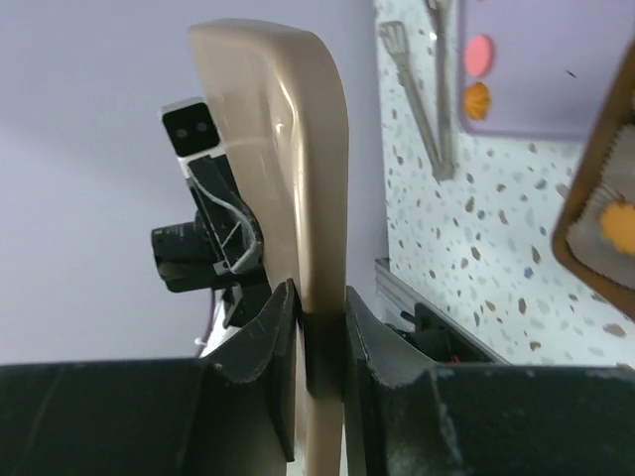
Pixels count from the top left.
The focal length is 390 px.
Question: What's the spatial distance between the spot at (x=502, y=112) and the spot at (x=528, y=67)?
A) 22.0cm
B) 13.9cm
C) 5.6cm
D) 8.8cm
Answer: C

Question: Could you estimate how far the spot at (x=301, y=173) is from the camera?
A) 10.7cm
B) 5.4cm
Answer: A

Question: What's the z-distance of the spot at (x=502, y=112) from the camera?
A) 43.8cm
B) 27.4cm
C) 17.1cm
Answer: A

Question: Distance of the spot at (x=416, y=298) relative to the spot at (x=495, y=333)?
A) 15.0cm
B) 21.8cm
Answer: B

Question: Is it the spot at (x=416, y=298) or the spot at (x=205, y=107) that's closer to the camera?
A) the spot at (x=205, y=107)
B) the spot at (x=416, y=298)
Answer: A

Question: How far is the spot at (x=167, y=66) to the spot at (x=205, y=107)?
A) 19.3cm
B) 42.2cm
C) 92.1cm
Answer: B

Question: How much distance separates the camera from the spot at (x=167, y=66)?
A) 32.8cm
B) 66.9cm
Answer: B

